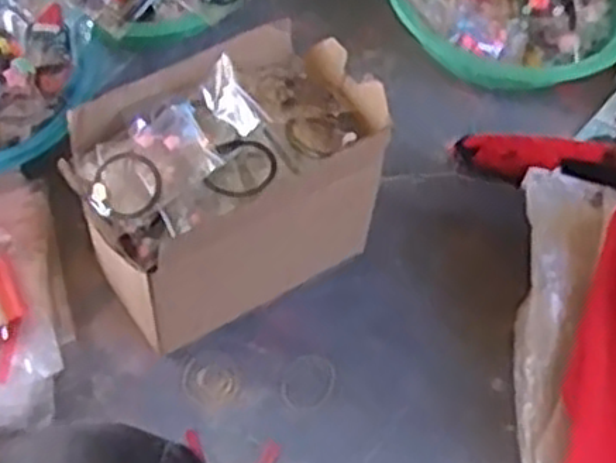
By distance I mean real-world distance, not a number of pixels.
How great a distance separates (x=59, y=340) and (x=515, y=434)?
0.36 metres

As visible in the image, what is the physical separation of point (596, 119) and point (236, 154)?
0.41m

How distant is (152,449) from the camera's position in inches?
20.49

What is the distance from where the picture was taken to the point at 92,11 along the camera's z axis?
84.3 cm

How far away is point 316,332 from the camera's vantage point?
763 millimetres

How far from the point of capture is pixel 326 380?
0.74 metres

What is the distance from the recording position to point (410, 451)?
717 millimetres

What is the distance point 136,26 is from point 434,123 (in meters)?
0.29

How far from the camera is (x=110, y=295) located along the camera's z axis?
76.9 cm

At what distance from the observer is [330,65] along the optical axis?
2.280 ft

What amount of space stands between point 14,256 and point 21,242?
13 millimetres

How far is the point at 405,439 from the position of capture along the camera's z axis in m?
0.72

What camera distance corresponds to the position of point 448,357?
758mm

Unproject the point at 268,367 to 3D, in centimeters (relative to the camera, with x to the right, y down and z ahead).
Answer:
(-3.3, 10.6, 75.0)

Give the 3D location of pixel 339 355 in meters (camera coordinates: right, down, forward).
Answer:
(0.023, 0.096, 0.753)

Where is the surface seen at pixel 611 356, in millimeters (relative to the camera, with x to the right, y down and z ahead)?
(214, 88, 700)
